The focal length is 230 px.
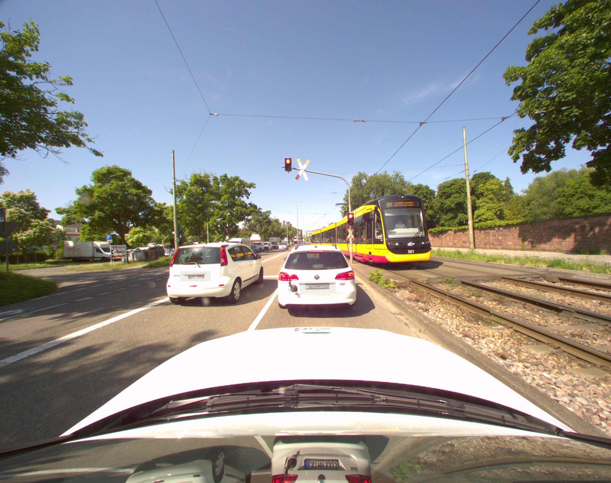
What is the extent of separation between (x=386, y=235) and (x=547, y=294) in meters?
5.66

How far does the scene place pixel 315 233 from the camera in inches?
1542

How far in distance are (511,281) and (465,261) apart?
5.08 meters

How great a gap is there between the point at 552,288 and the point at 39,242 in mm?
46089

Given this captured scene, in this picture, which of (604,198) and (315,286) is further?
(604,198)

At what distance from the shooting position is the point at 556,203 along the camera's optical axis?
189ft

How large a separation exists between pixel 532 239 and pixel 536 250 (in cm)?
70

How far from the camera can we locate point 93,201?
23.4 metres

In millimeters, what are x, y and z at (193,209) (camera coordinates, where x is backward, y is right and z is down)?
(-23115, -11772, -3062)

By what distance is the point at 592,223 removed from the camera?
11874mm

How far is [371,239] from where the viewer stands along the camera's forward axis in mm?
11510

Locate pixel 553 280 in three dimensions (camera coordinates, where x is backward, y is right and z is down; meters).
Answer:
(-7.32, 7.81, 1.27)

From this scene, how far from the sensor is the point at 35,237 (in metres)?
27.4

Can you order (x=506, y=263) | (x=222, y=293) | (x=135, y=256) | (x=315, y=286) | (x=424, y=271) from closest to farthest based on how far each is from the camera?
1. (x=315, y=286)
2. (x=222, y=293)
3. (x=424, y=271)
4. (x=506, y=263)
5. (x=135, y=256)

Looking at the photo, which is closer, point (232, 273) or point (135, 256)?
point (232, 273)

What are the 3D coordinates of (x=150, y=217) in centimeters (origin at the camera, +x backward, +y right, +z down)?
(-2686, -1873, -268)

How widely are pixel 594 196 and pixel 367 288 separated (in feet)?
231

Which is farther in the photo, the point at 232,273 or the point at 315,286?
the point at 232,273

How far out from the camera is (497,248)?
18.1m

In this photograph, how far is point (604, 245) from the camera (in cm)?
1145

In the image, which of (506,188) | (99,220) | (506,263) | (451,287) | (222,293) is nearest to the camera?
(222,293)

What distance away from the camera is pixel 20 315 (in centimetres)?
569

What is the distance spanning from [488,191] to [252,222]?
6999 centimetres
